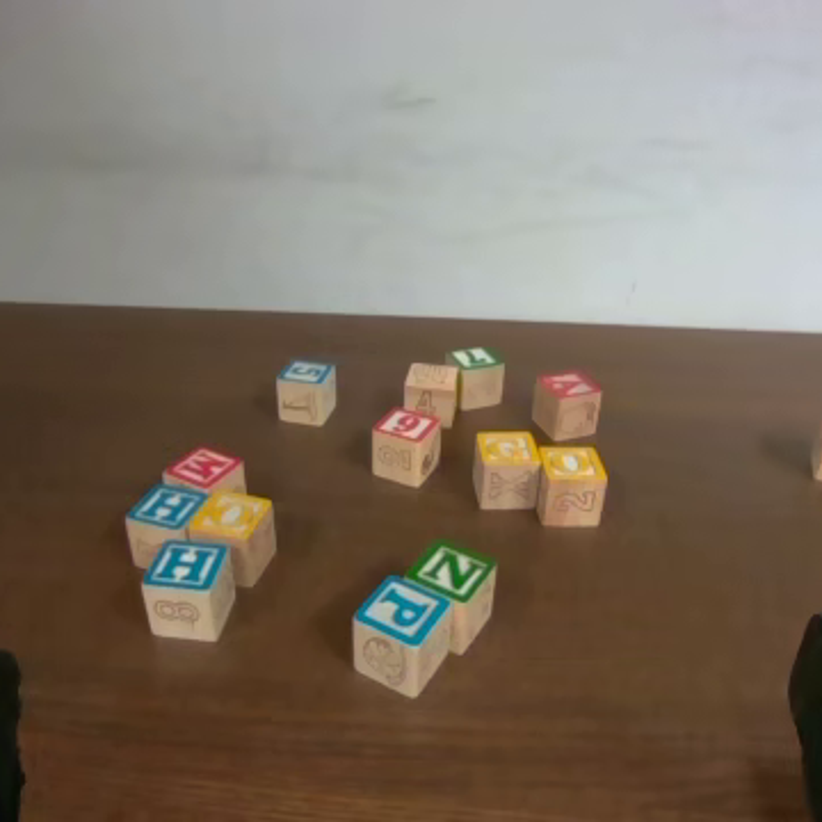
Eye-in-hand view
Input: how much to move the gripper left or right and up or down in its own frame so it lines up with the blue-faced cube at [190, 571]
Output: It's 80 millimeters to the left and 125 millimeters down.
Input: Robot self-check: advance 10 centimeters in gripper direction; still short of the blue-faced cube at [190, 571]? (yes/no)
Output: yes
